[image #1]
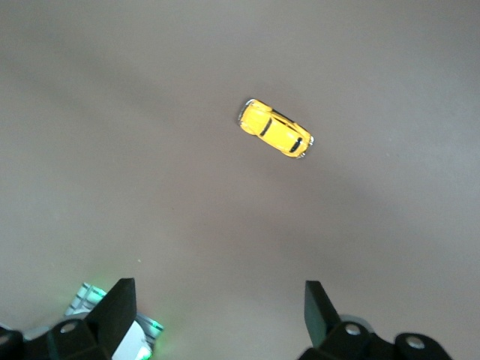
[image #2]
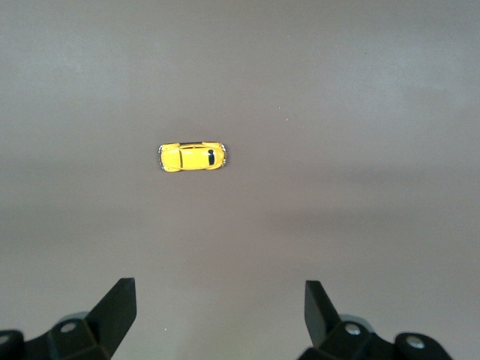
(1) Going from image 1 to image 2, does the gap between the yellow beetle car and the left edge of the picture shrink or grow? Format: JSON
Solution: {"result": "shrink"}
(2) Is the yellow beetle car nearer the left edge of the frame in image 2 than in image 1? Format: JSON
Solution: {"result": "yes"}
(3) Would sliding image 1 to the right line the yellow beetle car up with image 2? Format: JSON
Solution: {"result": "no"}
